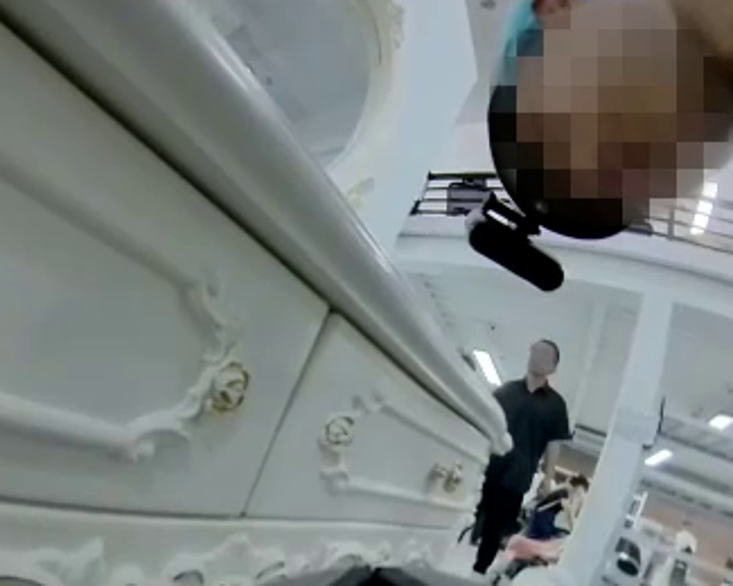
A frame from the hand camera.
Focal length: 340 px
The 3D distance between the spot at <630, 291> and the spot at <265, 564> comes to 292 centimetres.
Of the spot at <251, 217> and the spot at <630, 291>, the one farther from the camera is the spot at <630, 291>.
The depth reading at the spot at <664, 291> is 209 centimetres.
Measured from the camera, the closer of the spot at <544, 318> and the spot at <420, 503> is the spot at <420, 503>.
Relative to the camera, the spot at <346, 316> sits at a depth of 19 centimetres.
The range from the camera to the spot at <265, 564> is 14 centimetres.
